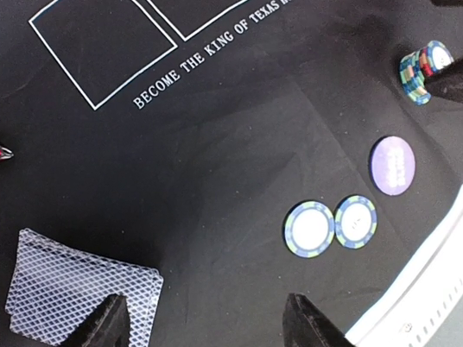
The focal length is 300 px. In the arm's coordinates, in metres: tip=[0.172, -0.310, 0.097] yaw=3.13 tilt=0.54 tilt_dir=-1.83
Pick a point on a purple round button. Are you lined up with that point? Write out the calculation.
Purple round button: pixel (393, 160)
Going straight down, the gripper lands at: (187, 252)
Offset right in the image ≈ 0.162 m
Offset up in the image ≈ 0.059 m
Image right, in the arm's axes = (cos(yaw), sin(yaw)) = (cos(3.13), sin(3.13)) = (-1.000, 0.012)
Image up, in the arm's axes = (-sin(yaw), cos(yaw)) = (-0.012, -1.000)
Move = offset right · image right + offset up · image up = 0.162 · (-1.000, 0.012) + 0.059 · (-0.012, -1.000) = (-0.163, -0.057) m
Goal = tip + move = (0.172, -0.310) + (-0.163, -0.057) = (0.009, -0.367) m
Distance to move = √((-0.163)² + (-0.057)²) = 0.173 m
Lined up (within 0.02 m)? 0.173 ≥ 0.02, so no
